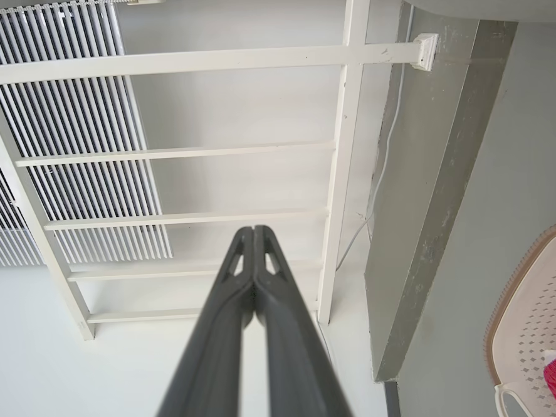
Question: Depth-wise, which is further back, the surface at [75, 374] or the surface at [95, 45]?
Answer: The surface at [75, 374]

Question: Length of the straight line joining the surface at [498, 392] and the surface at [75, 374]? No need to be exact.
Answer: 47 inches

Question: quick check: the surface at [155, 364] or the surface at [211, 218] closer to cam?
Answer: The surface at [211, 218]

Question: How far does the camera sit from the surface at [498, 392]? No need to be exact.
Answer: 18 inches

Question: At what distance from the camera does the surface at [383, 389] appear? No need to be exact.
Answer: 43 inches

